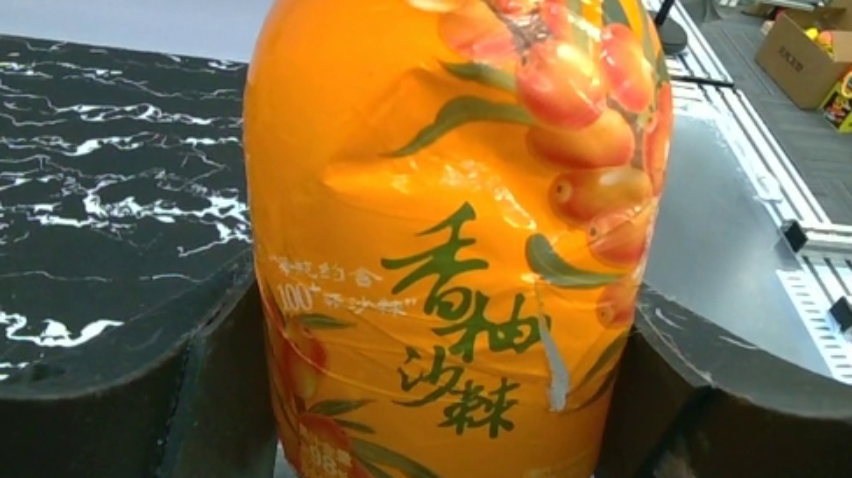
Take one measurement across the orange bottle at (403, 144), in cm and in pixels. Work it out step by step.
Real size ≈ 5.6 cm
Edge pixels: (246, 144), (668, 144)
Size in the image = 668 − 246 = 422 px
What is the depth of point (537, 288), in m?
0.085
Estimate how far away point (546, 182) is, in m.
0.081
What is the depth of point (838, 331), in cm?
72.0
